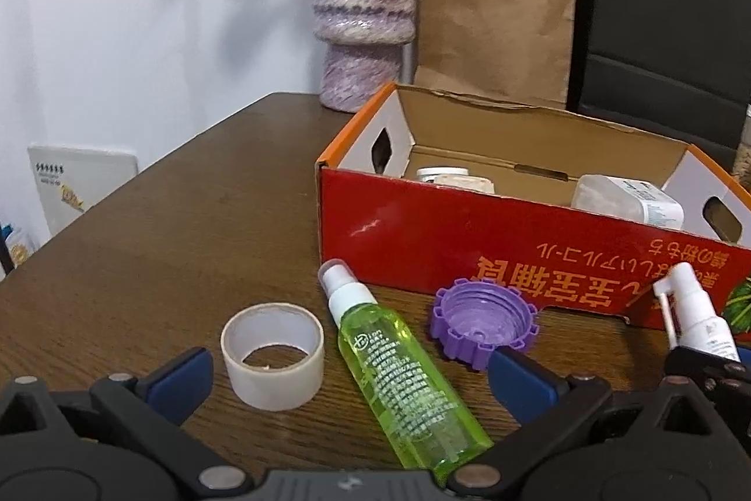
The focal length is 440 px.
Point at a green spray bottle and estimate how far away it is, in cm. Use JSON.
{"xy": [430, 429], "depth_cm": 13.9}
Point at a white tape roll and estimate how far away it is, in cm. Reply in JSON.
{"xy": [258, 326], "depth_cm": 19.8}
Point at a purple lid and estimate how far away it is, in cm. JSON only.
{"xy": [475, 316], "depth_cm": 21.4}
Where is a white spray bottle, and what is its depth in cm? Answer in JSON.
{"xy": [705, 331], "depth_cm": 14.7}
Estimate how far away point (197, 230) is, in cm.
29.7
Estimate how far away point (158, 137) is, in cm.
78.9
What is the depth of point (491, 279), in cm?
22.6
